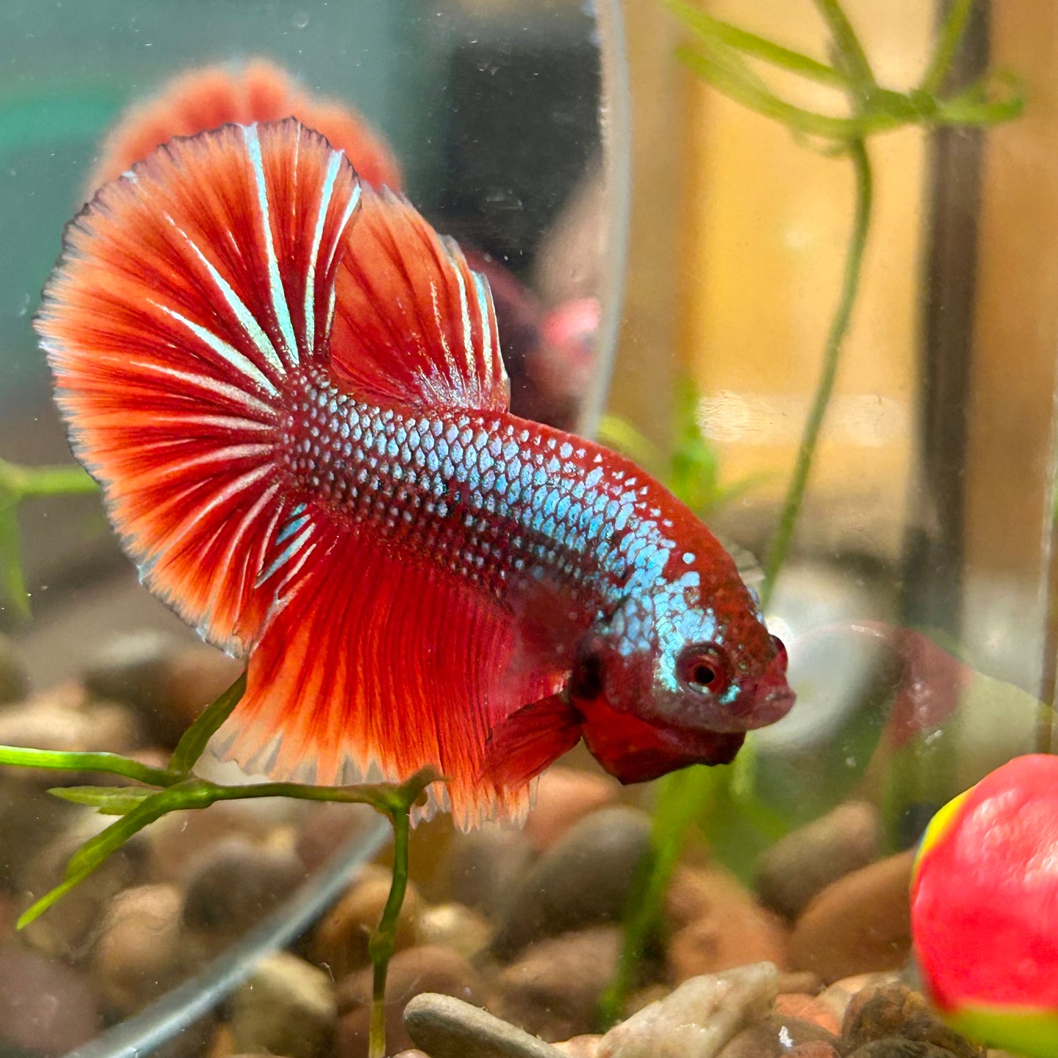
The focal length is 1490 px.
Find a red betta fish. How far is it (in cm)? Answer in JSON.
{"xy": [380, 490], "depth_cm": 7.4}
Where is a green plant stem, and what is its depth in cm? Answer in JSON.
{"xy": [827, 368], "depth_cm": 9.7}
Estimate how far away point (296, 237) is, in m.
0.08
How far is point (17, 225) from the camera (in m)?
0.09
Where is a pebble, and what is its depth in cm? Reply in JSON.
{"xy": [575, 879], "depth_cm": 9.5}
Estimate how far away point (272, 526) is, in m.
0.08
